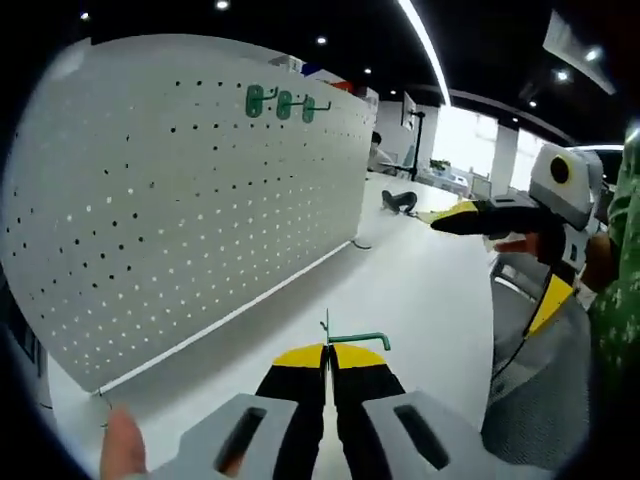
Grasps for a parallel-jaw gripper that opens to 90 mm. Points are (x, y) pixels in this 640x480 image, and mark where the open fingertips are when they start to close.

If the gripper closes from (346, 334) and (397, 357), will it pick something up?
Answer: Yes

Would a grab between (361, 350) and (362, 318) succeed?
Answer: No

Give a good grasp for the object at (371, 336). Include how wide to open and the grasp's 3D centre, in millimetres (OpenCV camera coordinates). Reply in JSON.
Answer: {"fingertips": [[337, 340], [396, 344]], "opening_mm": 78, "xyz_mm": [55, 126, 248]}

